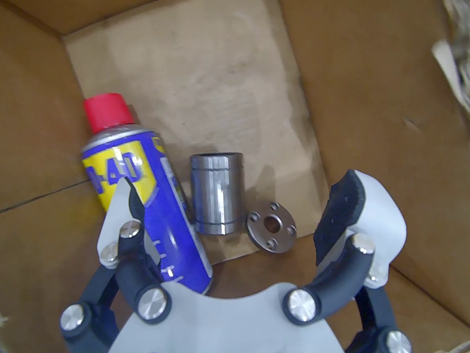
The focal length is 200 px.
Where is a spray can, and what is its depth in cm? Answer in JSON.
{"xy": [120, 149], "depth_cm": 14.7}
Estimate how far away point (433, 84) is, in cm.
8.2
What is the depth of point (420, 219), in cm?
11.5
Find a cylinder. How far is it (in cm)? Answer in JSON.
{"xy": [218, 175], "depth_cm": 16.6}
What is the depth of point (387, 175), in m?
0.132
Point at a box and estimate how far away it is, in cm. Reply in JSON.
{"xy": [355, 85], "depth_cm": 13.1}
